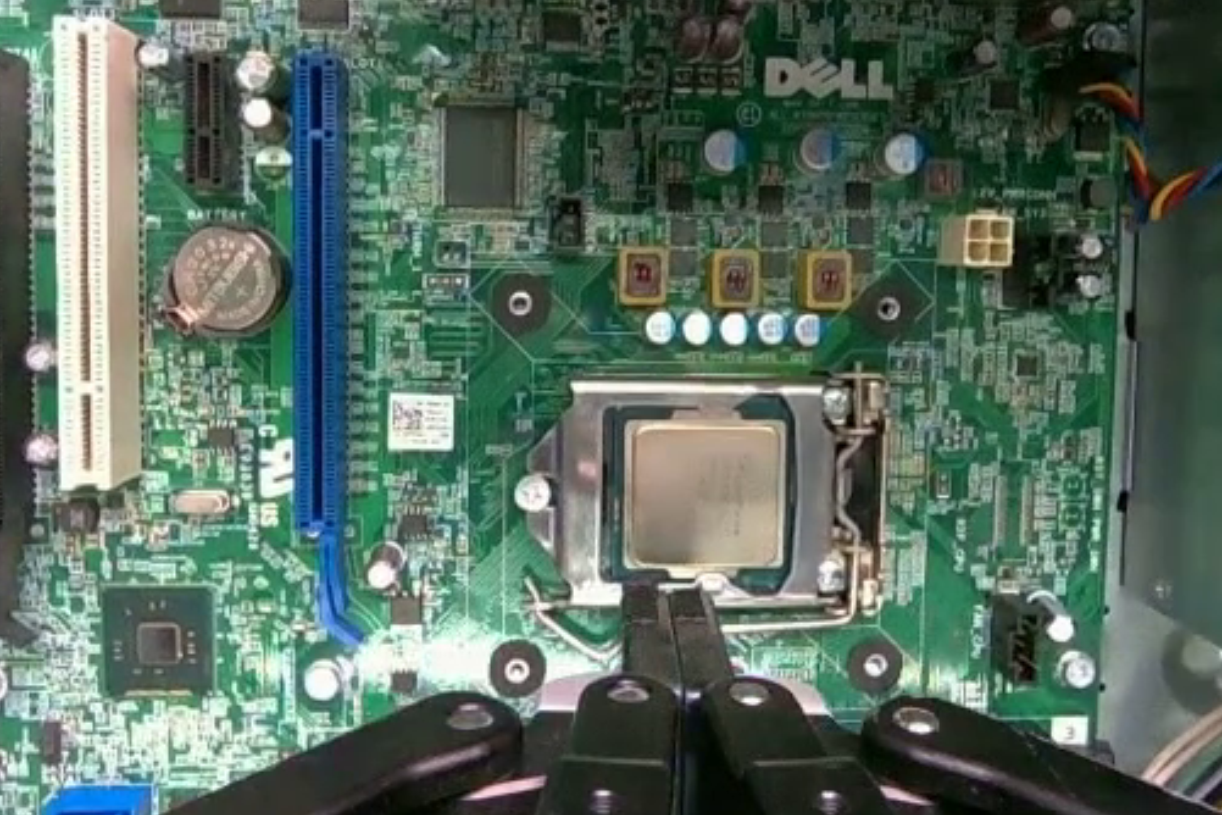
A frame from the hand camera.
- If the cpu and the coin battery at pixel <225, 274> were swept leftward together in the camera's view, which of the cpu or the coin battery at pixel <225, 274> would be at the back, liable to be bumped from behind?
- the cpu
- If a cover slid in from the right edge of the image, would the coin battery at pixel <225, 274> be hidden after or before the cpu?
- after
